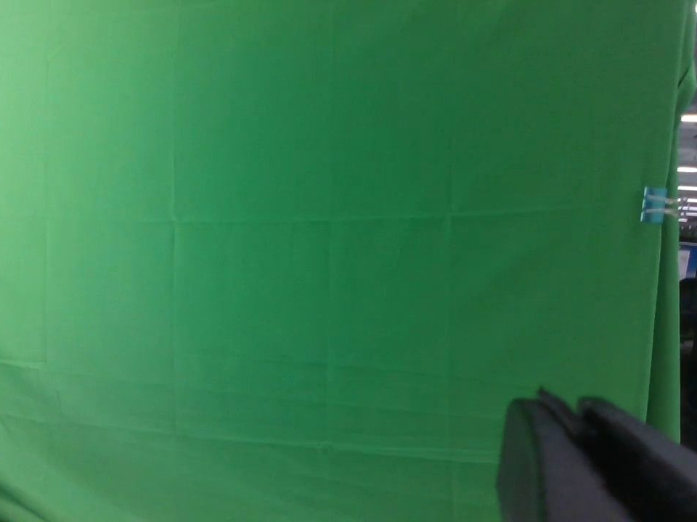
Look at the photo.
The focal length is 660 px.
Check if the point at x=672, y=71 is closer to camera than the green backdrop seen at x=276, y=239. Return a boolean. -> True
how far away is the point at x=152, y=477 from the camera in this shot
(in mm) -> 779 mm.
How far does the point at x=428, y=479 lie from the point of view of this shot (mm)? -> 683 mm.
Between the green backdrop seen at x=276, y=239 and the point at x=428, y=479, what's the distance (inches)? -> 11.9 in.
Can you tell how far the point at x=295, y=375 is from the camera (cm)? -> 72.4 cm.
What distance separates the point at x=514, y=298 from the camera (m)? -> 0.652 m.
